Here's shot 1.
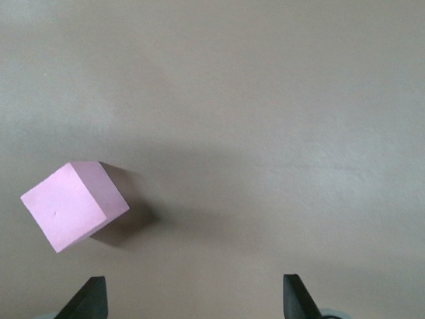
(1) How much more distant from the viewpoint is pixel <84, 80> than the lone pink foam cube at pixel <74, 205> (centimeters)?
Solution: 6.5
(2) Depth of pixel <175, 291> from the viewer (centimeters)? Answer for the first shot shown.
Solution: 32.4
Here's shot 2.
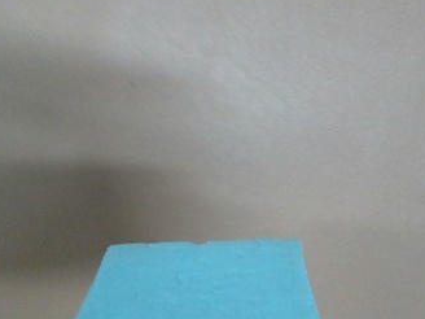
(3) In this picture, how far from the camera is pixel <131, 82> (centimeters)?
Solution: 29.6
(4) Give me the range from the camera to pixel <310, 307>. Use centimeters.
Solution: 12.4
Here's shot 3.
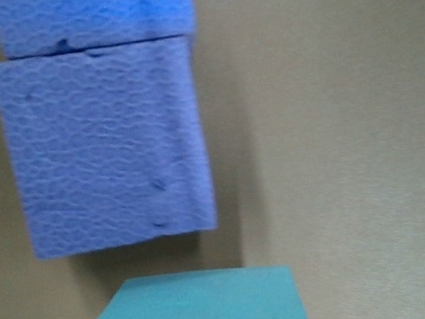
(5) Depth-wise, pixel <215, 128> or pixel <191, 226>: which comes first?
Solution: pixel <191, 226>
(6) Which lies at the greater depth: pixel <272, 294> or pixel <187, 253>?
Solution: pixel <187, 253>
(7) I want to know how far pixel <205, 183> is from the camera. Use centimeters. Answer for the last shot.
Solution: 14.3
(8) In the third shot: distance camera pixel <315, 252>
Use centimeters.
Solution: 20.4
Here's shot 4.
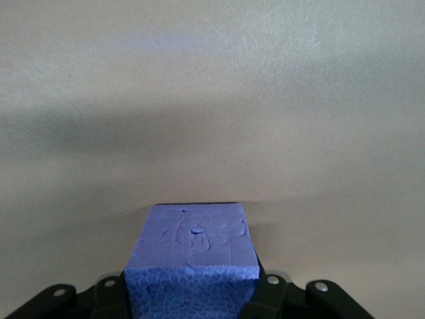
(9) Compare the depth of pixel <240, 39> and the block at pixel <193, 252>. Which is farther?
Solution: pixel <240, 39>
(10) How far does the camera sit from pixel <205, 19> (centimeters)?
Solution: 14.0
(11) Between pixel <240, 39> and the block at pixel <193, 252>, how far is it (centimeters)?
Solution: 11.5
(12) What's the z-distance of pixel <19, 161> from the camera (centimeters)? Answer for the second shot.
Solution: 29.5
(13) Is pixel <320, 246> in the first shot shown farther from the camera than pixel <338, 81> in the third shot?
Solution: Yes
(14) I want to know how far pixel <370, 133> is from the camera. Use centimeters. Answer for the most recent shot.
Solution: 16.2
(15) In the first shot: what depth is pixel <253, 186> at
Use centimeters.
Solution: 31.7
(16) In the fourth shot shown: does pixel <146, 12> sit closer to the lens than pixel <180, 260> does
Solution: No
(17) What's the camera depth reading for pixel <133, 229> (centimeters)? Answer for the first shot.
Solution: 32.9
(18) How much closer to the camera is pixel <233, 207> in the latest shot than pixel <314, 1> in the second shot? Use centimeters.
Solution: 13.7
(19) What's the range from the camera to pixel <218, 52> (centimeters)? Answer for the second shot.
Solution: 29.9
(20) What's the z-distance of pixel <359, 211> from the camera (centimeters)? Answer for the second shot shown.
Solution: 32.7
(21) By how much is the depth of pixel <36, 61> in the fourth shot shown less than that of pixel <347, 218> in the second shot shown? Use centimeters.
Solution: 18.4
